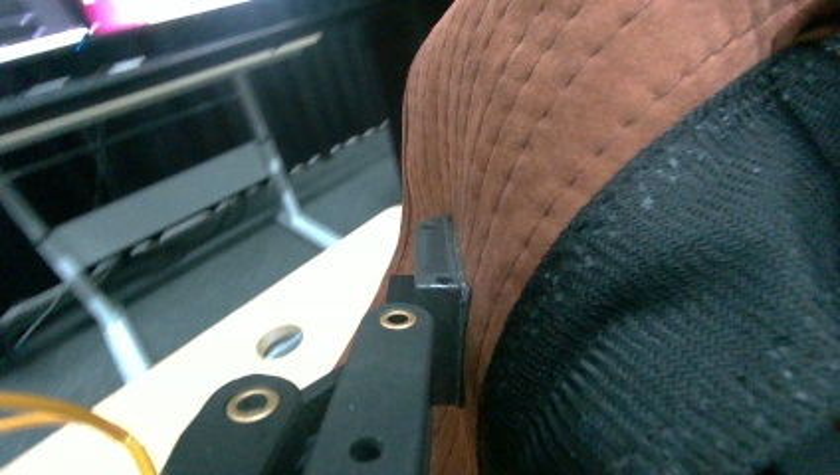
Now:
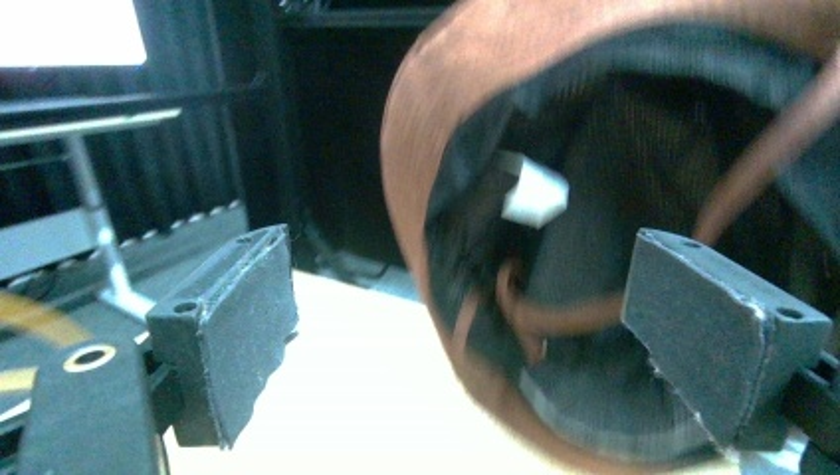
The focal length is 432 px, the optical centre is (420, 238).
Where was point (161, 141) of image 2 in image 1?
[313, 67]
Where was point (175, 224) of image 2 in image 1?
[333, 148]
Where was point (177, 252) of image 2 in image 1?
[337, 176]
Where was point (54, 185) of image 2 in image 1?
[233, 121]
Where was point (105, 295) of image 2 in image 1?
[281, 218]
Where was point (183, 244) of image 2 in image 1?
[341, 168]
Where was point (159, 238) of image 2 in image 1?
[321, 163]
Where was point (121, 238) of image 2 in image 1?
[290, 165]
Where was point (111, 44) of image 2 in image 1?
out of view
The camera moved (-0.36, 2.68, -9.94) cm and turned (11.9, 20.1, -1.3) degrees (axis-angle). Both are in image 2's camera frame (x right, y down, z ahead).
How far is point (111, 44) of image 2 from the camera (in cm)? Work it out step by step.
In image 1: out of view, so can't triangulate
Depth ≈ 144.6 cm
